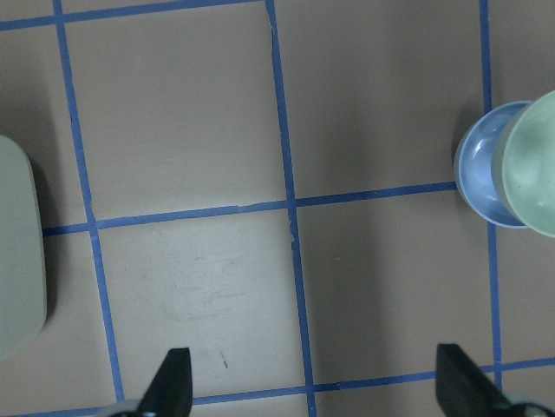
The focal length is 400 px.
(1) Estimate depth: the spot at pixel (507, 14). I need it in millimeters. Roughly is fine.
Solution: 460 millimetres.
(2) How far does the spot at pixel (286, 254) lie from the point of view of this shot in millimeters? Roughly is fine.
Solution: 489 millimetres.
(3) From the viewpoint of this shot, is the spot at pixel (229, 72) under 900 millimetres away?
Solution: Yes.
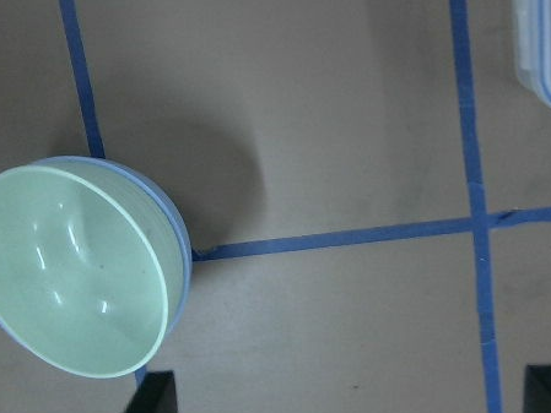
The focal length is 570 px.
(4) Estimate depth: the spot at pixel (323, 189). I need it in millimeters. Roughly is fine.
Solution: 372 millimetres.
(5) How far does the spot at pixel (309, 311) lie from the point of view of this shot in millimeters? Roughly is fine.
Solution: 396 millimetres.
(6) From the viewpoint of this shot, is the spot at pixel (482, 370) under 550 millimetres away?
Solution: Yes.
